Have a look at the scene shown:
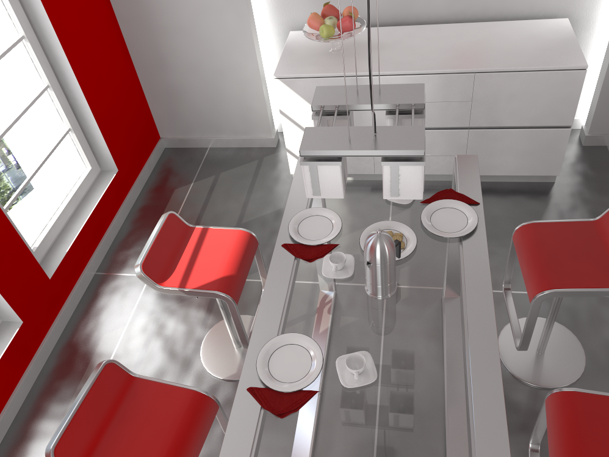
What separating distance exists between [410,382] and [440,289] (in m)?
0.38

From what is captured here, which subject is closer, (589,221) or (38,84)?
(589,221)

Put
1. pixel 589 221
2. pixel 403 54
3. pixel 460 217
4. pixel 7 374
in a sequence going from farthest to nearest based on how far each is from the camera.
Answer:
pixel 403 54 → pixel 7 374 → pixel 589 221 → pixel 460 217

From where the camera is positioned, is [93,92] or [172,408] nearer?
[172,408]

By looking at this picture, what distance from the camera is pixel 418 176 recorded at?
1314mm

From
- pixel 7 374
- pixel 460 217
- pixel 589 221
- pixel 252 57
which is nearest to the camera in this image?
pixel 460 217

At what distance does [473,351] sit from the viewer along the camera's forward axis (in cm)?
169

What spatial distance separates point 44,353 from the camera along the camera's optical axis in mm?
3072

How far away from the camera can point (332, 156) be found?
1.31 meters

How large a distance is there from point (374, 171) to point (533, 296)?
0.82 m

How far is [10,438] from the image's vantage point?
109 inches

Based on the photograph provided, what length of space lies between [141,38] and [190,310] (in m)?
1.99

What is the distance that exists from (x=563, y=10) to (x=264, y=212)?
2346 mm

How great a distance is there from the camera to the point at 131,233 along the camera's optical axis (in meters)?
3.78

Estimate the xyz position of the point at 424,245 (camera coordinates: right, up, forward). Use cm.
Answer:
(45, -7, 203)

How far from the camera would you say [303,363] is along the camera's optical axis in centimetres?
173

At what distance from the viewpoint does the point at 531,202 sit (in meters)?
3.53

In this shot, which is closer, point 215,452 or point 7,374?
point 215,452

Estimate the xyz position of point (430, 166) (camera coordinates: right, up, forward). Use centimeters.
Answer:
(55, 27, 235)

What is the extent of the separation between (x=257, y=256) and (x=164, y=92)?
202 cm

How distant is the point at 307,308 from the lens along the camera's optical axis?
188 cm

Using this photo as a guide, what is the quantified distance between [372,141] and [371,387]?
771 millimetres

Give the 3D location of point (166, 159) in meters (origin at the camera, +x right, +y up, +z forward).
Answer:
(-1.12, 0.56, 4.38)
